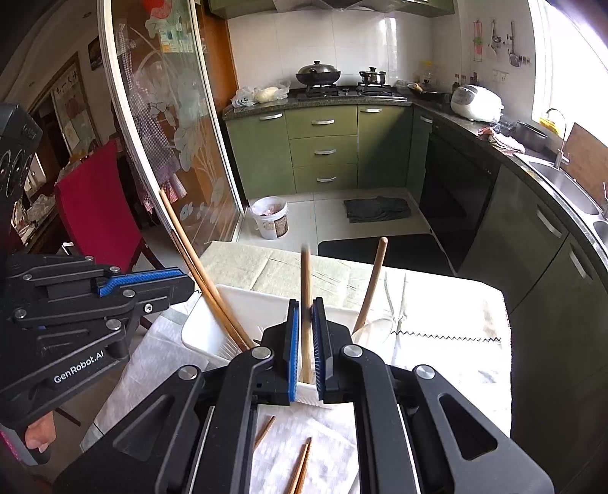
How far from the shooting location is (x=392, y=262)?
4.161ft

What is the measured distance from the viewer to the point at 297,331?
0.10 m

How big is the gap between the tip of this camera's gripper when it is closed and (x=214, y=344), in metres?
0.11

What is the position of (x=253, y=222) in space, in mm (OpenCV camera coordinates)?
(-365, -215, 1736)

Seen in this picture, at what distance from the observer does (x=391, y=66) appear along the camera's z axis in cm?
141.0

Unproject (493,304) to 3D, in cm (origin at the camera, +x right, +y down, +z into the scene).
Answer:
(32.9, 9.2, 29.4)

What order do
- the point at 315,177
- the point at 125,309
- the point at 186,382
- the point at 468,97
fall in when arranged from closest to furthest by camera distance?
the point at 186,382 → the point at 125,309 → the point at 468,97 → the point at 315,177

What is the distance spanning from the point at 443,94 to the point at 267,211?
1.57m

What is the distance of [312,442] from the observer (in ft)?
0.69

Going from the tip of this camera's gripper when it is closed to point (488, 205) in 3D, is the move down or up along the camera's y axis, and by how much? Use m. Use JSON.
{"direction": "up", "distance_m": 0.229}

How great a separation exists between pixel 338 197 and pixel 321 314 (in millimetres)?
1771

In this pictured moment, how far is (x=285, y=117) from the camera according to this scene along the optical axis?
1.33m

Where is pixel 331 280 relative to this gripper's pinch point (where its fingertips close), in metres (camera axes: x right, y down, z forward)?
(0.048, 0.012, 0.254)

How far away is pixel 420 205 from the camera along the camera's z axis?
1.48 metres

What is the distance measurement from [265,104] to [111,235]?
1.24m

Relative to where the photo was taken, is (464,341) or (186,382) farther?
(464,341)

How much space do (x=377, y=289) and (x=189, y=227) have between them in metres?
0.91

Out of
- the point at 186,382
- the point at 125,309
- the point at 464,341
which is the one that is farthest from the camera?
the point at 464,341

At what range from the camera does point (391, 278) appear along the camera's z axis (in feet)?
1.21

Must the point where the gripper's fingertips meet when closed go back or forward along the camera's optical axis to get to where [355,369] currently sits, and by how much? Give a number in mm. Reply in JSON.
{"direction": "back", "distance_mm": 55}

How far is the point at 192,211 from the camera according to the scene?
1.02m

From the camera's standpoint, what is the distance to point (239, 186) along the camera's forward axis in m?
1.69

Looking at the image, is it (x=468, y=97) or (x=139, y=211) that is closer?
(x=468, y=97)

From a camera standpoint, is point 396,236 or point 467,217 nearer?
point 467,217

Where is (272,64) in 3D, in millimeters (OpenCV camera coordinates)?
(-242, -1516, 1442)

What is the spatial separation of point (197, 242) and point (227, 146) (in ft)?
2.73

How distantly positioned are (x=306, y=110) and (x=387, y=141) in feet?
1.95
